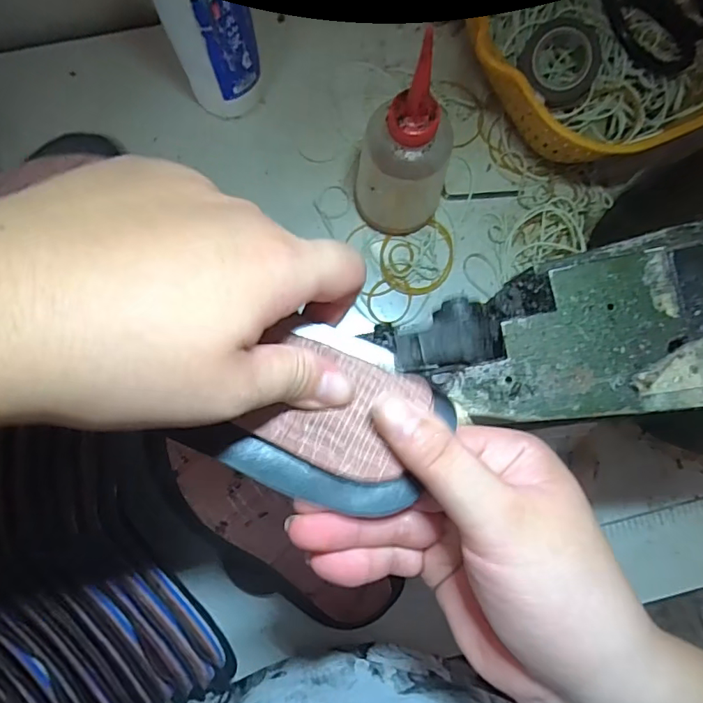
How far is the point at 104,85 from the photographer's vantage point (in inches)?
15.70

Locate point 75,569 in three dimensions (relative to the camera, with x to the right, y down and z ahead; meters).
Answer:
(-0.174, 0.137, 0.325)

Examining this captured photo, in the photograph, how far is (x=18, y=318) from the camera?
0.116 meters

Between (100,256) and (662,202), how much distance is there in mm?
369

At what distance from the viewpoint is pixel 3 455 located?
1.026 feet

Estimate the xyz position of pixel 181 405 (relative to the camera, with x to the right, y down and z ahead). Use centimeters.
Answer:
(-4.7, 1.5, 14.2)

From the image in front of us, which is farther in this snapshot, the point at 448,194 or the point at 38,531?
the point at 448,194

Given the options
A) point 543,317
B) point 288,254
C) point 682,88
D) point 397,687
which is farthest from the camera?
point 682,88

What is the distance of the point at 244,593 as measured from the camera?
38.0cm

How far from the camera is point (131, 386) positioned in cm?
13.1

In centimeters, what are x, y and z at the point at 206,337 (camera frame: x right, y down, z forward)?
(-3.9, -0.4, 14.0)

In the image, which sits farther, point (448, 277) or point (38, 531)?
point (448, 277)

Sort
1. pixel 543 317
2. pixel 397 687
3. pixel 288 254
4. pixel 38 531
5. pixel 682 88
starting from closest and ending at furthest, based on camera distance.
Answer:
pixel 288 254 < pixel 543 317 < pixel 397 687 < pixel 38 531 < pixel 682 88

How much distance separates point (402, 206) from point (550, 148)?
0.112 metres

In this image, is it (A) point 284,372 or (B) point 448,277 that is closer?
(A) point 284,372

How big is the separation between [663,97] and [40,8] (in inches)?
19.20

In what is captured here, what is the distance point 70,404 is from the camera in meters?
0.126

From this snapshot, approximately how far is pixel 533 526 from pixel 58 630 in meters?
0.308

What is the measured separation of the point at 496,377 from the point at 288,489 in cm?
9.6

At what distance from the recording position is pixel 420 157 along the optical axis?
1.007 feet

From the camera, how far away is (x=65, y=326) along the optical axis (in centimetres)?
12.0

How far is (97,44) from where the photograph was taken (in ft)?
1.329

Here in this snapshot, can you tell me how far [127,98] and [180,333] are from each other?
35.0 cm
